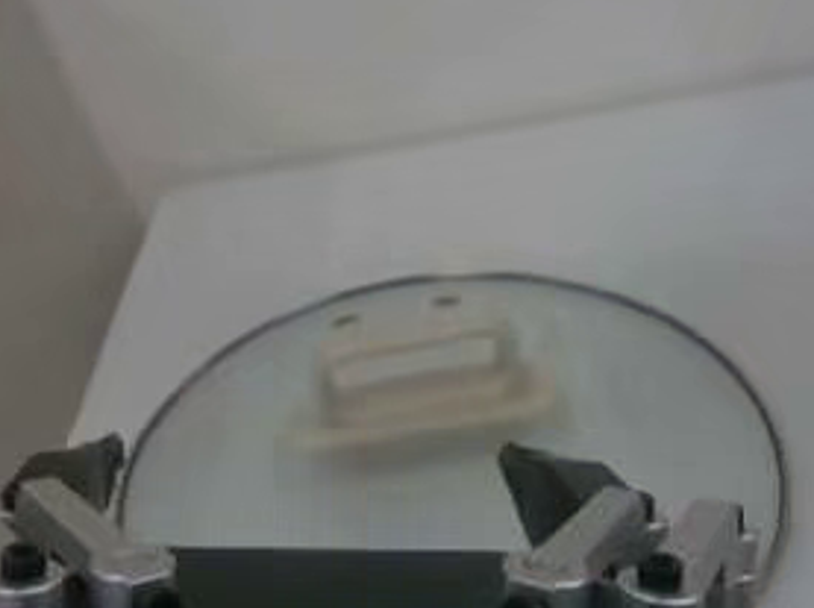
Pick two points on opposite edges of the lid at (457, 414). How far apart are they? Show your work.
Real size: about 28.0 cm
Opposite edges: (167, 402), (774, 429)
Size in the image = sqrt((774 - 167)^2 + (429 - 402)^2) = 608 px
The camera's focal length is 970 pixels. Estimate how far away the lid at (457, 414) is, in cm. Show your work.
Depth = focal length * real size / size in the image = 970 * 28.0 / 608 = 44.7 cm
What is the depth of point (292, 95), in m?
0.719
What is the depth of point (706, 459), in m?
0.391
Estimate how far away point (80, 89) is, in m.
0.727
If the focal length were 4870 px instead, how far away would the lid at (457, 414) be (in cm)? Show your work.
Depth = focal length * real size / size in the image = 4870 * 28.0 / 608 = 224.3 cm
